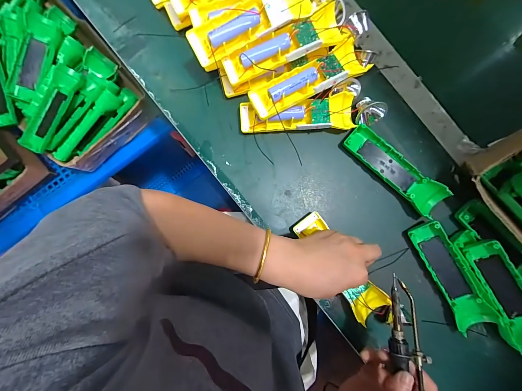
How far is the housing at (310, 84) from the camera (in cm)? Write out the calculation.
Opposite edges: (253, 108), (358, 54)
Actual size ≈ 16.1 cm
Apparent size = √((358 − 253)² + (108 − 54)²) = 118 px
Focal length ≈ 240 px
Distance = focal length × actual size / apparent size = 240 × 16.1 / 118 = 32.7 cm
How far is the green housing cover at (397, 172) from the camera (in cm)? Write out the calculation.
Opposite edges: (353, 129), (437, 204)
Actual size ≈ 16.7 cm
Apparent size = √((437 − 353)² + (204 − 129)²) = 113 px
Distance = focal length × actual size / apparent size = 240 × 16.7 / 113 = 35.5 cm
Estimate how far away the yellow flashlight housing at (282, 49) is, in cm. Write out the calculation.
Opposite edges: (228, 77), (336, 20)
Actual size ≈ 16.1 cm
Apparent size = √((336 − 228)² + (77 − 20)²) = 122 px
Distance = focal length × actual size / apparent size = 240 × 16.1 / 122 = 31.7 cm
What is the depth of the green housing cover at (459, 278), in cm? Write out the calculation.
Opposite edges: (425, 222), (479, 323)
Actual size ≈ 16.6 cm
Apparent size = √((479 − 425)² + (323 − 222)²) = 115 px
Distance = focal length × actual size / apparent size = 240 × 16.6 / 115 = 34.6 cm
